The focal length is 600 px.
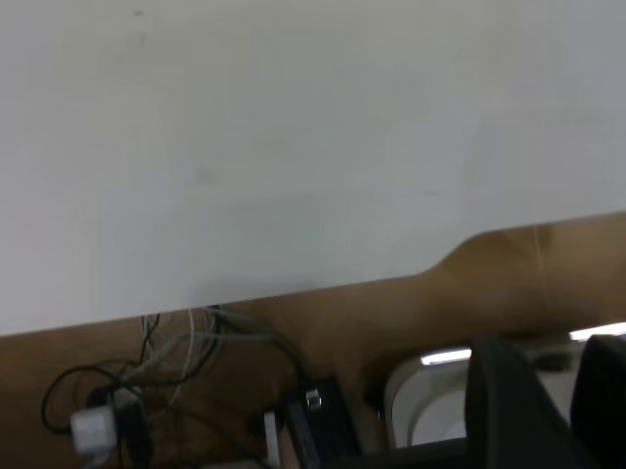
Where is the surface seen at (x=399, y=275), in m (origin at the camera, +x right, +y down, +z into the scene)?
(0.062, 0.026, 0.462)

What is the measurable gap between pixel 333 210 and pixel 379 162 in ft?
0.17

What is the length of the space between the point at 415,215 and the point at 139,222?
0.21 meters

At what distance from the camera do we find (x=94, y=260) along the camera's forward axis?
45.9cm

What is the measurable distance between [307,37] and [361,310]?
26.5cm

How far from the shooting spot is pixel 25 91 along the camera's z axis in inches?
18.38

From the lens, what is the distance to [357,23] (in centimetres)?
47.4

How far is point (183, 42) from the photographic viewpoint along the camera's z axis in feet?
1.54

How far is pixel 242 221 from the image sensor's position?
0.46 meters

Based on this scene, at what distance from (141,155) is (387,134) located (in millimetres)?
192

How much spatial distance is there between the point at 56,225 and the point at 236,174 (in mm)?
142

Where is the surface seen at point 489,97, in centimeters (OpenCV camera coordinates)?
(13.3, -11.3, 47.2)

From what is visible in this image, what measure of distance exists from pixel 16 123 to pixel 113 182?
88mm

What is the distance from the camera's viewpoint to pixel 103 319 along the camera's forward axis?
45.7 cm

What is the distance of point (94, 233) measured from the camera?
0.46 m

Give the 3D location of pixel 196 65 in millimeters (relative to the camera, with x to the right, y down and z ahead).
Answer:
(-96, -137, 470)

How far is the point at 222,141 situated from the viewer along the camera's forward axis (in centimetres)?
46.7

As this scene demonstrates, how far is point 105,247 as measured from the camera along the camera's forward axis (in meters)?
0.46
